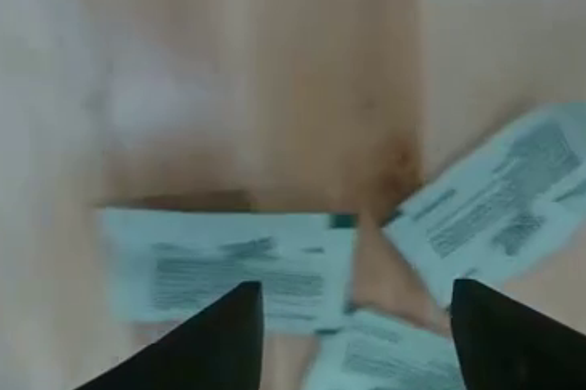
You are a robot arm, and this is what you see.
L/R offset to the green-and-white packet located at <498, 214> from the tips? No need to be exact.

right 0.04 meters

Before grasping, in my camera's picture, do I need to go up or down to point straight at the green-and-white packet located at <498, 214>?

up

